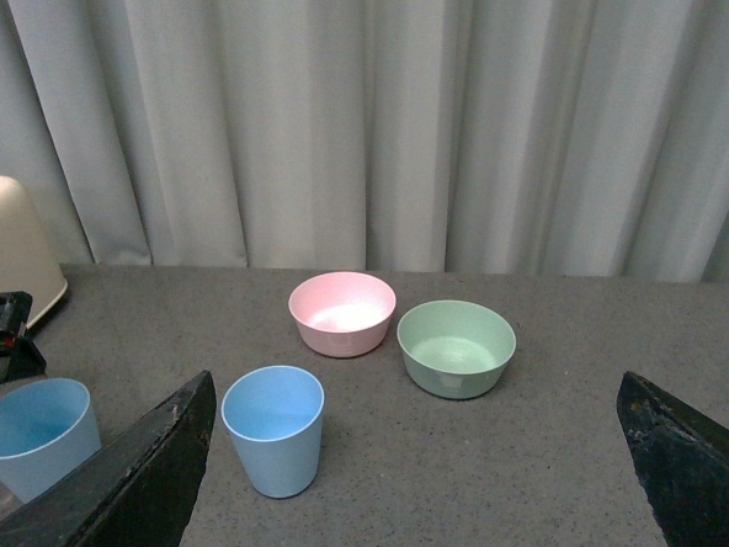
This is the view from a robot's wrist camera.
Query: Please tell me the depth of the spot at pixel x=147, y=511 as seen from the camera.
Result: around 7.4 cm
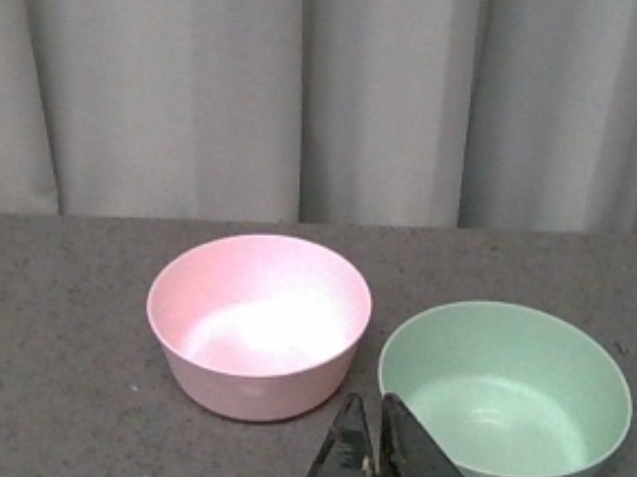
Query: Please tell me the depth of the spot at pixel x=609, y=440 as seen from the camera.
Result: around 41.5 cm
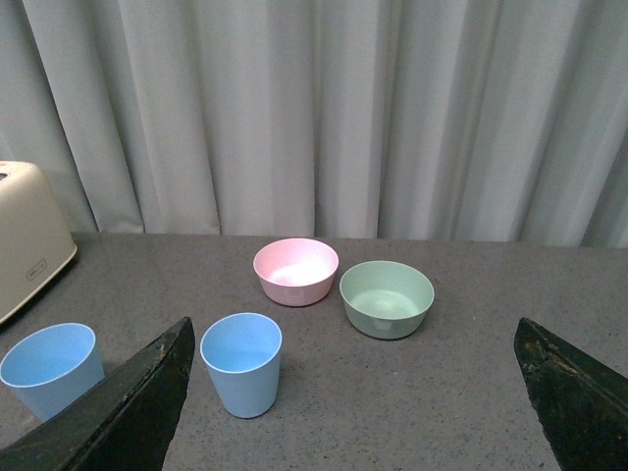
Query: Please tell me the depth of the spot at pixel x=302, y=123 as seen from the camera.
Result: around 59.9 cm
